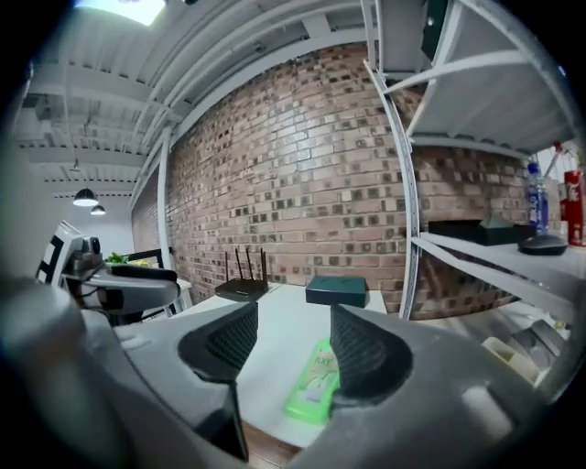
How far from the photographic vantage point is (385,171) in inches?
20.80

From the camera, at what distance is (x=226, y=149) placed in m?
0.883

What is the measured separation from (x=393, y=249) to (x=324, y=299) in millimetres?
378

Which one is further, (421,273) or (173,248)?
(173,248)

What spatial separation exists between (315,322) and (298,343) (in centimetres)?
10.9

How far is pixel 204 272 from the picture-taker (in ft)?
3.651

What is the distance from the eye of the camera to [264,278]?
0.728 m

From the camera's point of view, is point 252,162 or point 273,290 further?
point 252,162

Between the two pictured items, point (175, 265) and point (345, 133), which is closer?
point (345, 133)

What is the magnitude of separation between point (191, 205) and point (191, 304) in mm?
866

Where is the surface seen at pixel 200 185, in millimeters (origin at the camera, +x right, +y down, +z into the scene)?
(-816, -427, 1031)

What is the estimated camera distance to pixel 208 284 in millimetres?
1112

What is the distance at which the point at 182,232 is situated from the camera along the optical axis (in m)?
1.226

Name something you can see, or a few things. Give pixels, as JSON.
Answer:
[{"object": "bottle", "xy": [313, 383]}]

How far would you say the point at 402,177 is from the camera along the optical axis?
1.640ft

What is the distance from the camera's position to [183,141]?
1164 millimetres

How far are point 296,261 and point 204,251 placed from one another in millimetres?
859

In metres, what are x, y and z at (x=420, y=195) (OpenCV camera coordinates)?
(0.554, -0.173, 0.476)
